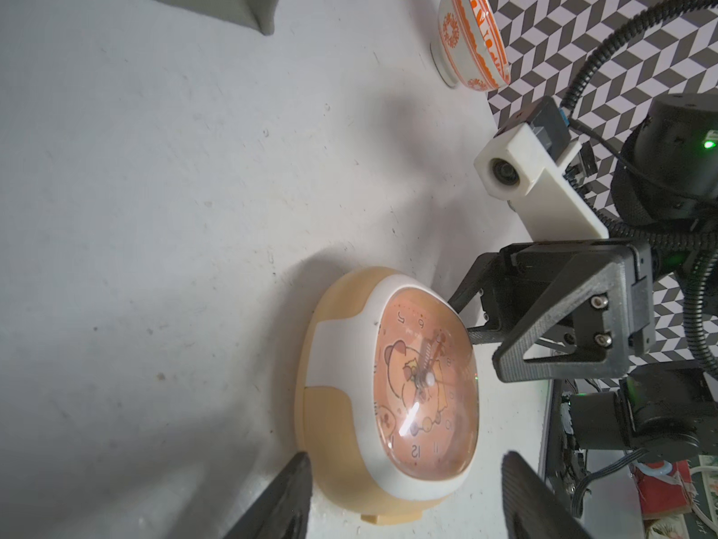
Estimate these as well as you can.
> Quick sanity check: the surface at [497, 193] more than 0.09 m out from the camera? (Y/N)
Y.
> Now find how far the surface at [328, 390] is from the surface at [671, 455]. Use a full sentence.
Measured point to point, the surface at [671, 455] and the surface at [328, 390] are 0.355 m apart.
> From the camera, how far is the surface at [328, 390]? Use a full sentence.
From the viewpoint of this photo, the surface at [328, 390] is 0.105 m away.
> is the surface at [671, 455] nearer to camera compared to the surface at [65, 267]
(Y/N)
N.
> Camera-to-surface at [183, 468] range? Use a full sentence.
The z-distance from the camera to the surface at [183, 468] is 0.094 m.
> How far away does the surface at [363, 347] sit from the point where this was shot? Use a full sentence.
In this image, the depth of the surface at [363, 347] is roughly 0.109 m.
